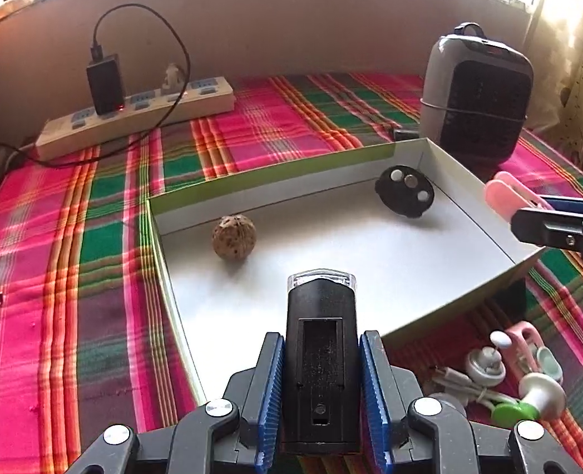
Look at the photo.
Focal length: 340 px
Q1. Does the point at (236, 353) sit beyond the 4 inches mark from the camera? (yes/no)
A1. Yes

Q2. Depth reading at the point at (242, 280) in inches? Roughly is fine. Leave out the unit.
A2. 8

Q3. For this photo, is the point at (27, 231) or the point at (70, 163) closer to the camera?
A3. point at (27, 231)

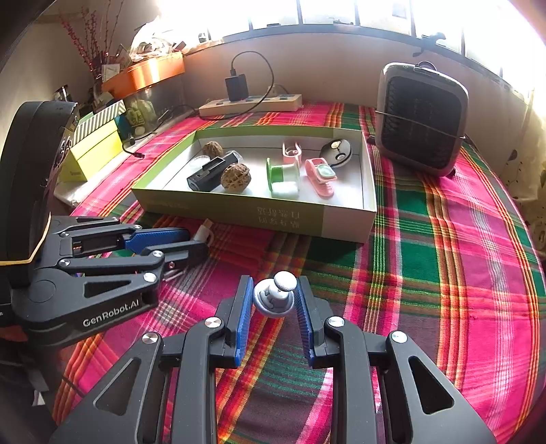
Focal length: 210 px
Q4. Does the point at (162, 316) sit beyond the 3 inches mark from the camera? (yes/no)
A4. Yes

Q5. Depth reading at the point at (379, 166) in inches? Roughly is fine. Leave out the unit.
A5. 9

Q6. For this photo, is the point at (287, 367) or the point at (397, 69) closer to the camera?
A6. point at (287, 367)

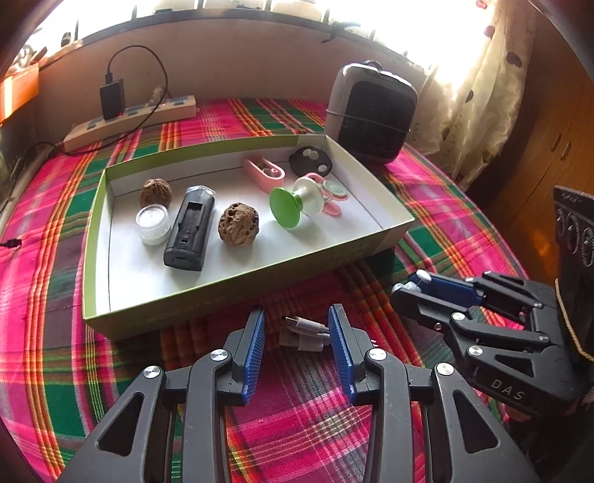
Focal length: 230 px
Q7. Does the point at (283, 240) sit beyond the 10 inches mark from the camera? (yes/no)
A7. No

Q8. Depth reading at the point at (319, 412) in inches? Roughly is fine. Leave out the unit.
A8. 4

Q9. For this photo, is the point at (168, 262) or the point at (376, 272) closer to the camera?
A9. point at (168, 262)

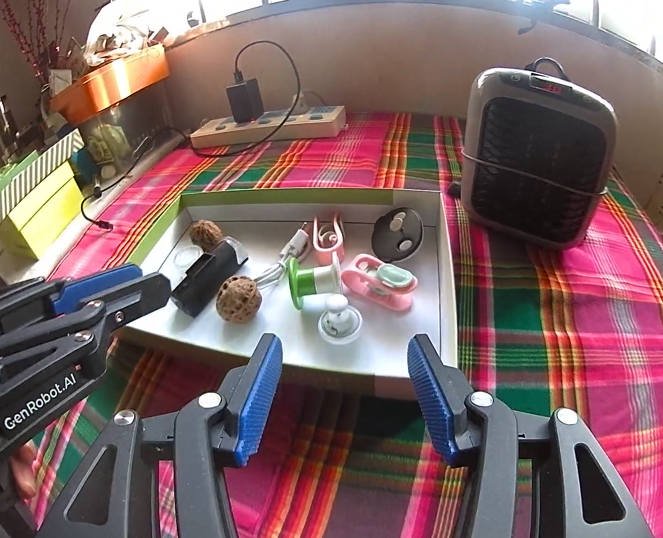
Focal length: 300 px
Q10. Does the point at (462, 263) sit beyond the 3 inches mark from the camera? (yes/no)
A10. Yes

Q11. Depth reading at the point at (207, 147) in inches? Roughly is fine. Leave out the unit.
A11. 18

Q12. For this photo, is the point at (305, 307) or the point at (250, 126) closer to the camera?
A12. point at (305, 307)

